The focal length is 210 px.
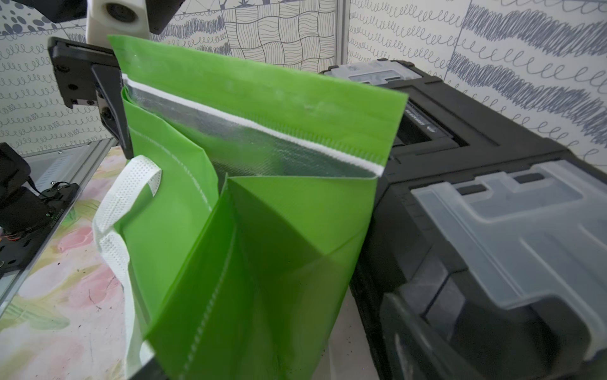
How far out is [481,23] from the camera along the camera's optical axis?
0.961 feet

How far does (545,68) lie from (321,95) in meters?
0.33

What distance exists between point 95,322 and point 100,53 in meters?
0.31

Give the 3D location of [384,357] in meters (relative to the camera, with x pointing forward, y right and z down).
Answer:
(0.156, 0.061, 0.118)

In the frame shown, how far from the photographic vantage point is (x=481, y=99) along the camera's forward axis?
31.4 cm

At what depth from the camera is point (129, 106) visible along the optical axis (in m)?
0.16

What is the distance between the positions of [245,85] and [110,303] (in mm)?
376

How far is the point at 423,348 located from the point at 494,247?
0.306 ft

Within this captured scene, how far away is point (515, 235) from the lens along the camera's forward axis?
0.13 metres

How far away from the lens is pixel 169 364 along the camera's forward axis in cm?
5.2

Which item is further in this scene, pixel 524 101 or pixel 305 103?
pixel 524 101

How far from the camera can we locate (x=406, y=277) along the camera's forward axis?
0.13 metres

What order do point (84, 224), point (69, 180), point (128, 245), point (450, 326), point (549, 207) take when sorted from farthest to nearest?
point (69, 180)
point (84, 224)
point (128, 245)
point (549, 207)
point (450, 326)

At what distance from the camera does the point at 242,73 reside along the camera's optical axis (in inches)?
3.98

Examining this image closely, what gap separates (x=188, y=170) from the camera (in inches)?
5.60

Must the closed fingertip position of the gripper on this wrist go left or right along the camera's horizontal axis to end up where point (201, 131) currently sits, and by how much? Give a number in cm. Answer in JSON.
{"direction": "left", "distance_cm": 6.4}

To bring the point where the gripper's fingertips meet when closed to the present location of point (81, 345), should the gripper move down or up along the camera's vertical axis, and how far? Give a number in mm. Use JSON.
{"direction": "down", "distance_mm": 138}

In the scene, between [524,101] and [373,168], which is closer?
[373,168]

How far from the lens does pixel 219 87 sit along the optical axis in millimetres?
112

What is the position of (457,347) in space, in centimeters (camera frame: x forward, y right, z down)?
(10.5, 7.8, 7.5)

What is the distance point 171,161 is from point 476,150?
9.85 inches

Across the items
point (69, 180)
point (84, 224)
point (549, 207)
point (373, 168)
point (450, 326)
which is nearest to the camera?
point (373, 168)

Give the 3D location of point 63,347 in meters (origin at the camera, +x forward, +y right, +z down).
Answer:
(0.269, -0.300, 0.191)

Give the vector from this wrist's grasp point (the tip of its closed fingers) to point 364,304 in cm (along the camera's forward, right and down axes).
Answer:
(8.6, 5.4, 4.3)

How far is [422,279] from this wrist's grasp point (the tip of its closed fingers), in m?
0.08

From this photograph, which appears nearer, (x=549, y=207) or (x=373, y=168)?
(x=373, y=168)

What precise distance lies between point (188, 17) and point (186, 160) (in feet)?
1.89
